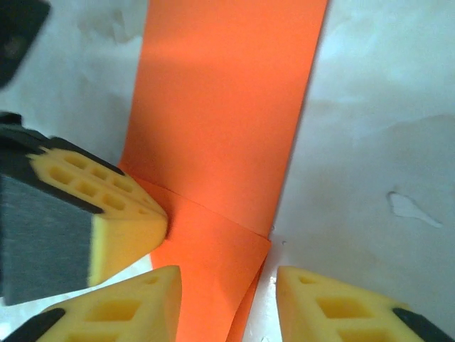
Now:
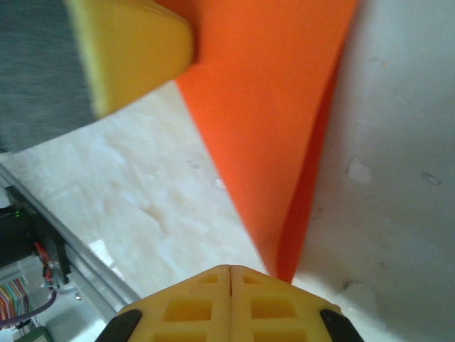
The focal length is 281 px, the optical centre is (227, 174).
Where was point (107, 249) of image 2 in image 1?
out of view
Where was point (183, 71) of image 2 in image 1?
[156, 247]
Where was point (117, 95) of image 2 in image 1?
[108, 272]
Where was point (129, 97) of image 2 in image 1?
[115, 272]
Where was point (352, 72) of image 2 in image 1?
[265, 285]
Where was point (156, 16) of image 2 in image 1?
[146, 220]
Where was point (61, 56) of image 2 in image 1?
[76, 250]
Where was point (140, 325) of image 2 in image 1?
on the gripper
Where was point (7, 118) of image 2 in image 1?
[16, 284]
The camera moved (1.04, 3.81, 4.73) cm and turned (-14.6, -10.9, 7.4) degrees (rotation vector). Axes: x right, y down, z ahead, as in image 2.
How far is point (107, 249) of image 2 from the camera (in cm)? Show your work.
In image 1: out of view, so can't triangulate
Depth ≈ 22.4 cm
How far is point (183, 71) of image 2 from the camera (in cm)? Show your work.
In image 1: (156, 247)
Lens distortion: small
With the camera's turn undone = (156, 247) rotated by (14.6, 10.9, -7.4) degrees = (217, 177)
Disparity in y = 177 - 71 = 106 px
Pixels from centre = 177 - 174 = 3 px
Depth = (focal length * move down - pixels from centre * move ahead) / disparity = (281 * 3.81 - 3 * 4.73) / 106 = (1070.61 - 14.19) / 106 = 1056.42 / 106 = 10.0 cm
